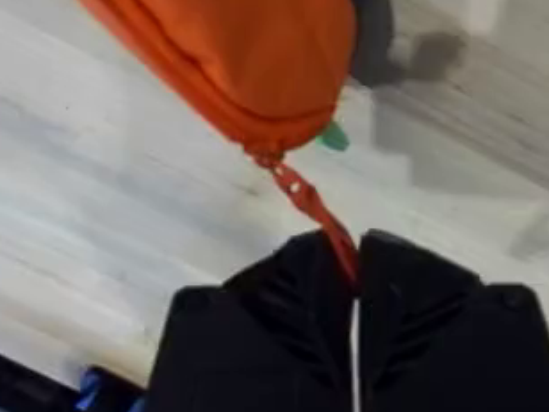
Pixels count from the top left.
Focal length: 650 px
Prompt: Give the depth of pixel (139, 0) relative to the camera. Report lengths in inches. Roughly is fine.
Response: around 7 inches

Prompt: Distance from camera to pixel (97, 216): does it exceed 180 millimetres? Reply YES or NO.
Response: YES

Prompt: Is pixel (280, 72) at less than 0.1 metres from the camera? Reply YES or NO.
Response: NO

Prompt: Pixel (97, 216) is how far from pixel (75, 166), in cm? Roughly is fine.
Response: around 3 centimetres

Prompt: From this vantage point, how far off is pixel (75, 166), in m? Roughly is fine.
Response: around 0.34 metres

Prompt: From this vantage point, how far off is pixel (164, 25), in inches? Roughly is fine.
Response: around 7 inches

